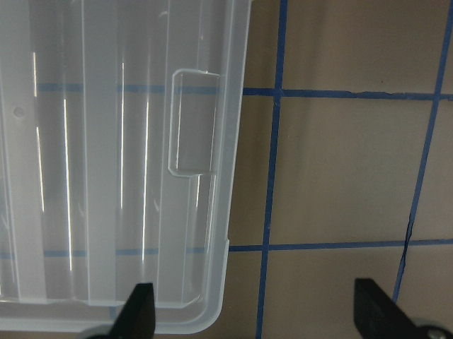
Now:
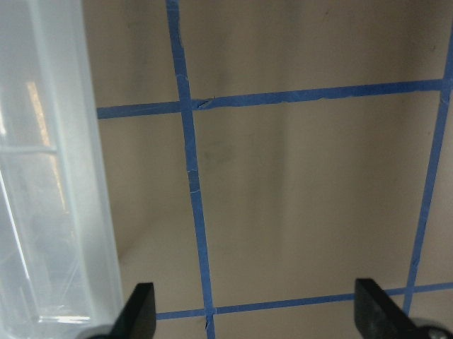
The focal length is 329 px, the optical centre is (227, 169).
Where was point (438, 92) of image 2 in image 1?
[272, 97]
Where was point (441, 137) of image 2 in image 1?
[277, 129]
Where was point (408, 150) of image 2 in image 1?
[255, 136]
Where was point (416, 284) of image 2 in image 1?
[270, 243]
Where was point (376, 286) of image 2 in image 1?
on the gripper
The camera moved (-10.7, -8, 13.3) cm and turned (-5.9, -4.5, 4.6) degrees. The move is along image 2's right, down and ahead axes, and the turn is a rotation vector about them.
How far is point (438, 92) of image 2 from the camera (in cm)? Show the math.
In image 1: (272, 97)
Lens distortion: small
Without the rotation = (272, 97) rotated by (5.9, 4.5, -4.6) degrees = (293, 55)
Shift in x = 293 - 438 = -145 px
Pixels from centre = 293 - 227 = 66 px
Depth = (focal length × move right - pixels from centre × move ahead) / shift = (329 × (-10.7) - 66 × 13.3) / (-145) = (-3520.3 - 877.8) / (-145) = -4398.1 / (-145) = 30.3 cm
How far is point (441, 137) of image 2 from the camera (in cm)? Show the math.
In image 1: (277, 129)
Lens distortion: small
Without the rotation = (277, 129) rotated by (5.9, 4.5, -4.6) degrees = (300, 88)
Shift in x = 300 - 441 = -141 px
Pixels from centre = 300 - 227 = 73 px
Depth = (focal length × move right - pixels from centre × move ahead) / shift = (329 × (-10.7) - 73 × 13.3) / (-141) = (-3520.3 - 970.9) / (-141) = -4491.2 / (-141) = 31.9 cm
